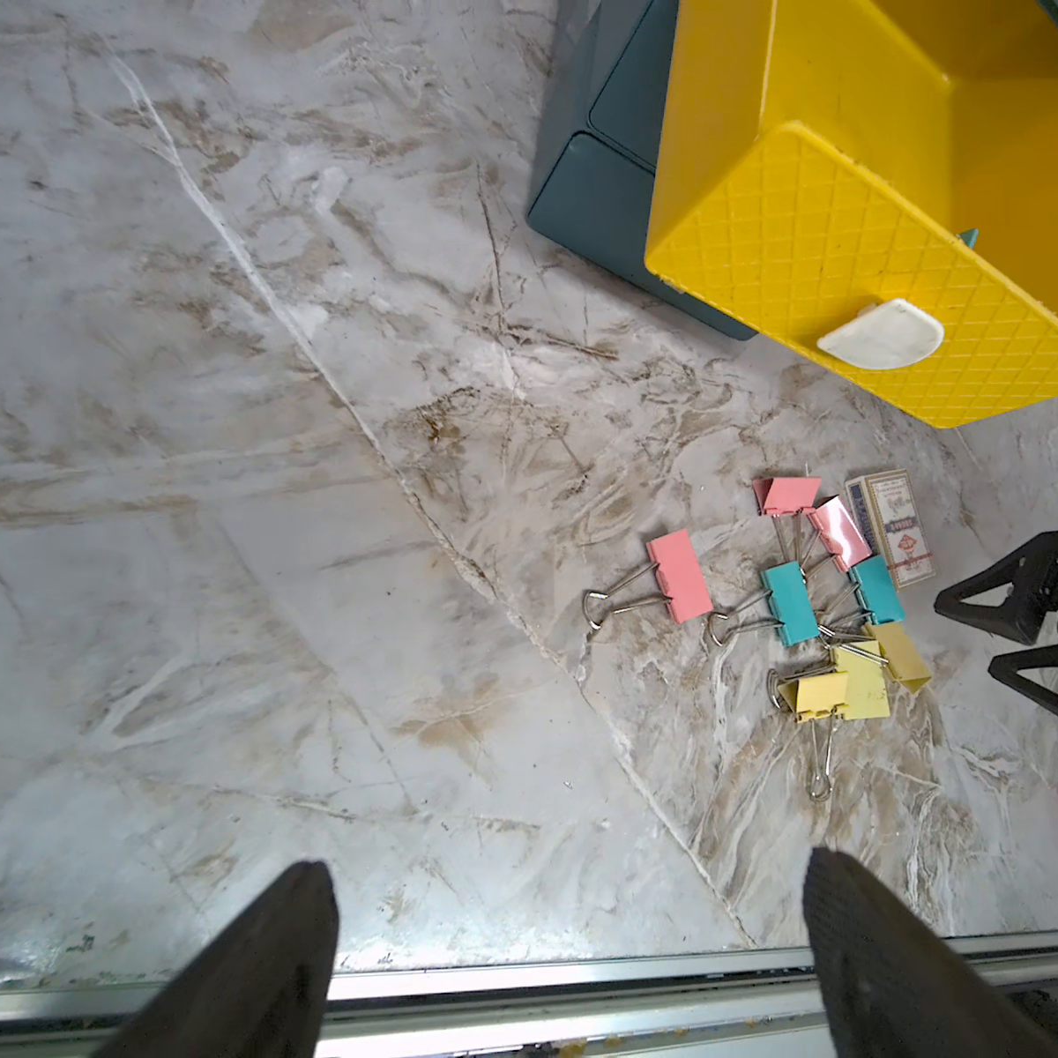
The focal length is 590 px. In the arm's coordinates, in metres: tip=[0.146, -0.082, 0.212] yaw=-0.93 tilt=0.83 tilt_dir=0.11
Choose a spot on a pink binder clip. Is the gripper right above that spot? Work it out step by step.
Pink binder clip: at (831, 519)
Where the gripper would land: (351, 763)
Error right in the image ≈ 0.331 m
Error up in the image ≈ 0.149 m
Image right, in the arm's axes = (cos(yaw), sin(yaw)) = (cos(-0.93), sin(-0.93)) = (0.598, -0.802)
Image up, in the arm's axes = (-sin(yaw), cos(yaw)) = (0.802, 0.598)
Move = error right * image right + error up * image up = 0.331 * (0.598, -0.802) + 0.149 * (0.802, 0.598) = (0.317, -0.176) m
Goal = tip + move = (0.146, -0.082) + (0.317, -0.176) = (0.463, -0.258) m
Length of the move = sqrt(0.317^2 + (-0.176)^2) = 0.363 m
Lined up (within 0.02 m)? 0.363 >= 0.02, so no
